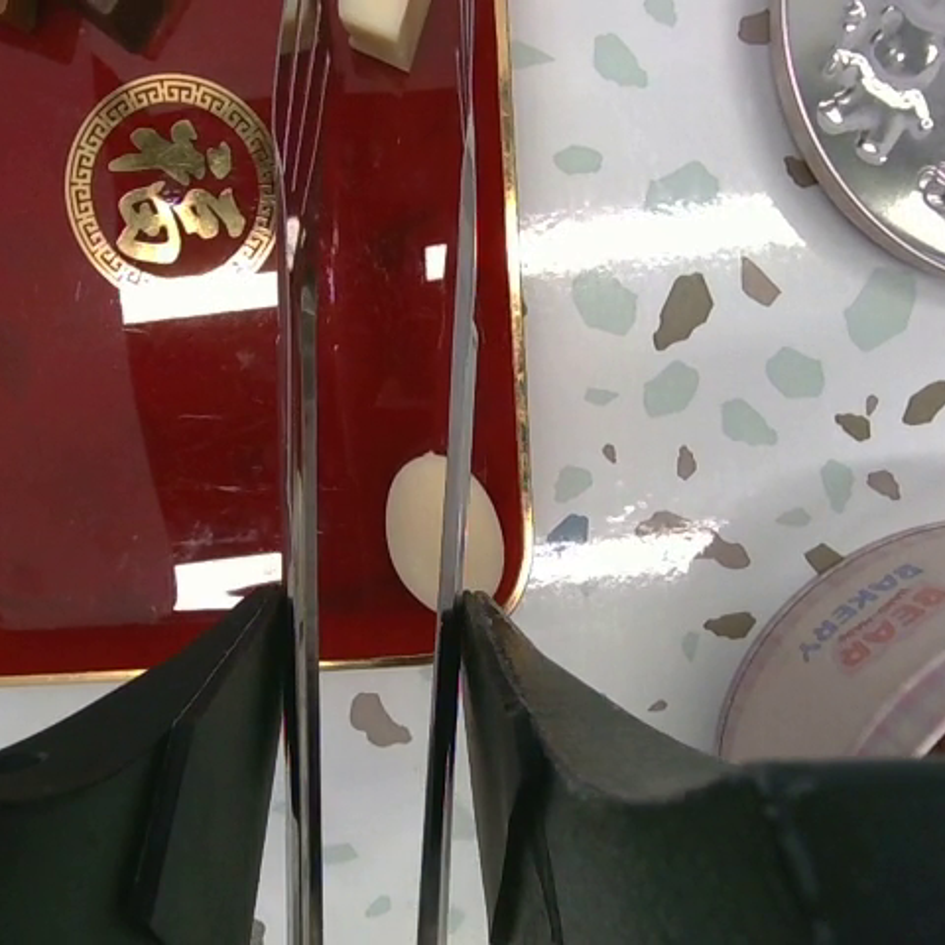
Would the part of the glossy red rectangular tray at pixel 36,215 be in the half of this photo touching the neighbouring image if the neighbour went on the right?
no
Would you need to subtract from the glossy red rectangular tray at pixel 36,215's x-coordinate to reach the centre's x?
no
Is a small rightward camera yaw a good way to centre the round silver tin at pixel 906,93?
yes
